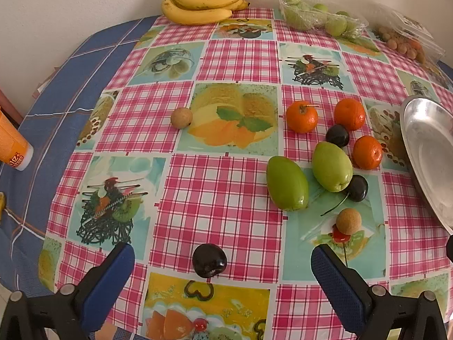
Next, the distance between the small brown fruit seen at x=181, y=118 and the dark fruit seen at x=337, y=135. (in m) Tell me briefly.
It's about 0.175 m.
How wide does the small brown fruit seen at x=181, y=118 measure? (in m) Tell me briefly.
Something like 0.025 m.
